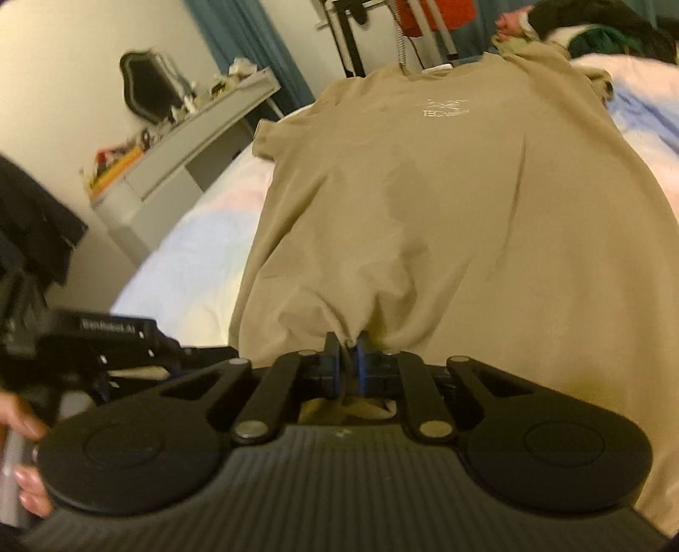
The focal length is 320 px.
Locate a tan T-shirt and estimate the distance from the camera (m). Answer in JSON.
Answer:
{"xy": [446, 204], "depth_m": 0.246}

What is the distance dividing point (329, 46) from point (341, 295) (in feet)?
5.844

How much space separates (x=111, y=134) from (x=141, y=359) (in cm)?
152.2

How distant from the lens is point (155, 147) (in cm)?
104.0

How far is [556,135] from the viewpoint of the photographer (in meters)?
0.249

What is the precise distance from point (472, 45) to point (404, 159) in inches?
49.93

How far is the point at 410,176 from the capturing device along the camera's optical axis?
0.289 m

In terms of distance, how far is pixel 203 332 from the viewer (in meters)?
0.282

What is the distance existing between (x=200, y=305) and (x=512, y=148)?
0.360 meters

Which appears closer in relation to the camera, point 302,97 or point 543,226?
point 543,226

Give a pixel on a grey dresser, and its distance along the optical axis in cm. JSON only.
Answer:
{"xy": [183, 153], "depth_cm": 115.5}

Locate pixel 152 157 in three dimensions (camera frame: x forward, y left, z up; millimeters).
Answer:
(1035, 769, 427)

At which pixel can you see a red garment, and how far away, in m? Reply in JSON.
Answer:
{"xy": [458, 11], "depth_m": 0.802}

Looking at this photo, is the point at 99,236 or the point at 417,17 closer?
the point at 417,17

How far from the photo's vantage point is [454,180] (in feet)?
0.855

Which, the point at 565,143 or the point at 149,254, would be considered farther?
the point at 149,254

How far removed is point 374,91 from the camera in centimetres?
48.1

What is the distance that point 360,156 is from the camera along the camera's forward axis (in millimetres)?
358

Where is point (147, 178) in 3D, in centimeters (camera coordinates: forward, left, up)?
(102.6, 77.5, 33.4)

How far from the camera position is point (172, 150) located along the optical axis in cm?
111.0
